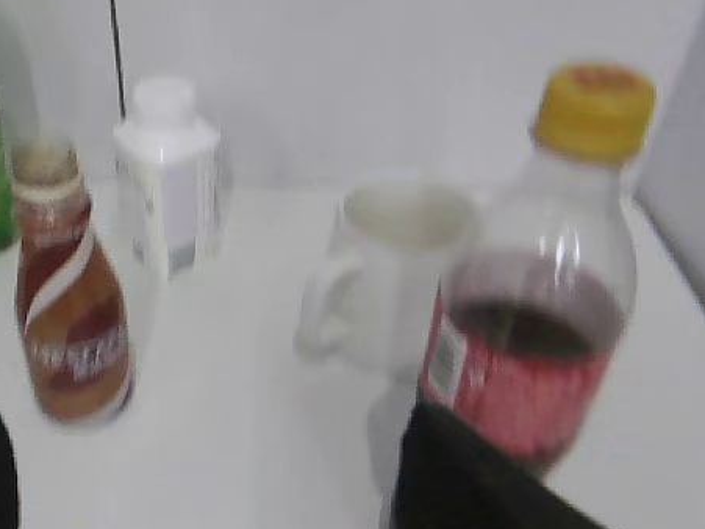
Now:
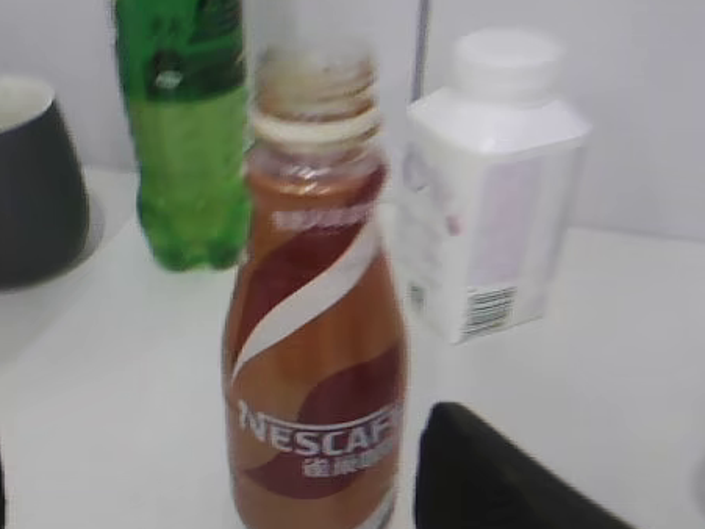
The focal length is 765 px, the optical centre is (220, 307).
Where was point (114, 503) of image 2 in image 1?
out of view
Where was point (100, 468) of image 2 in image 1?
out of view
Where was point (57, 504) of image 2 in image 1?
out of view
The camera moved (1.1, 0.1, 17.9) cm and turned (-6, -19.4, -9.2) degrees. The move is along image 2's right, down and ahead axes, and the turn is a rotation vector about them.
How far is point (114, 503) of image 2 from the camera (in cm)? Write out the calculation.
Same point in image 1: out of view, so can't triangulate
Estimated depth ≈ 32.2 cm
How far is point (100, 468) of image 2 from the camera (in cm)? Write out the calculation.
Same point in image 1: out of view, so can't triangulate
Estimated depth ≈ 33.6 cm
